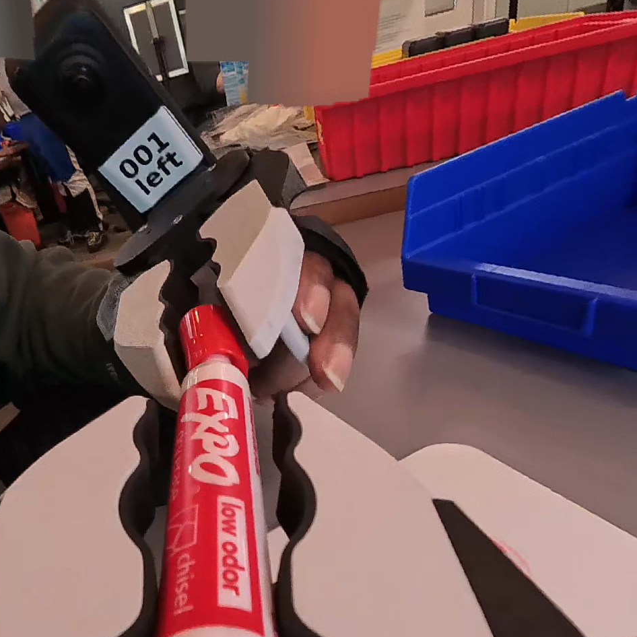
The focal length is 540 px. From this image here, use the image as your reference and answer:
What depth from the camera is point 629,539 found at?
0.24 meters

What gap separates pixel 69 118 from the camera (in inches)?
8.78

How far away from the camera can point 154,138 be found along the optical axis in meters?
0.24

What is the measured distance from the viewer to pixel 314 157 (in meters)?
0.99

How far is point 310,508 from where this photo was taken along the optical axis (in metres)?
0.09

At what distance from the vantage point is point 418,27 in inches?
54.80

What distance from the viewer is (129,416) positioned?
10.8 cm

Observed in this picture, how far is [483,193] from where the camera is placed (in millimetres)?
476

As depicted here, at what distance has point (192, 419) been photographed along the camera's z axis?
10.4 centimetres
